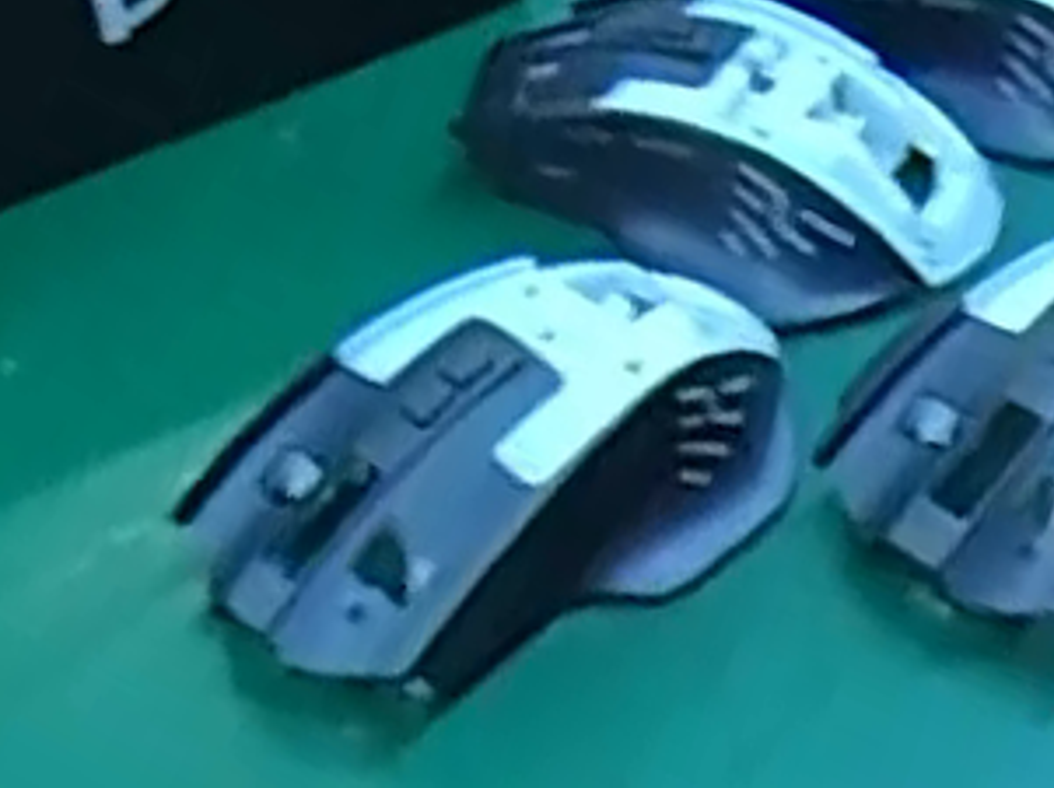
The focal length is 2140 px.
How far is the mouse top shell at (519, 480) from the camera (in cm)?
37.9
